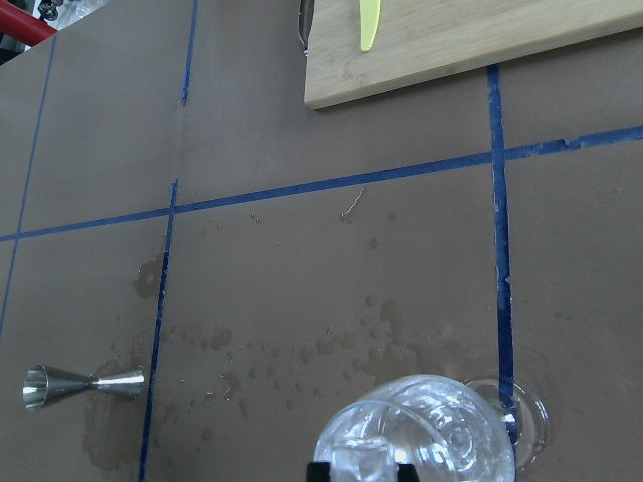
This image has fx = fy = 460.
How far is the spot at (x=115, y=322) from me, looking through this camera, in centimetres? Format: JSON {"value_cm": 61.0}
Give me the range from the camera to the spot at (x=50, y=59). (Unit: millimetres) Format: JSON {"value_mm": 882}
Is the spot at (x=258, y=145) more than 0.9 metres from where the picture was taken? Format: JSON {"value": false}
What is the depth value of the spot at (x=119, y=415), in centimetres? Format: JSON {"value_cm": 56.9}
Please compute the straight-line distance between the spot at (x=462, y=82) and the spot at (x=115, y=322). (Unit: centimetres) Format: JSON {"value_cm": 50.8}
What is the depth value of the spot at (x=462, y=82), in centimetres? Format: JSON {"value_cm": 41.2}
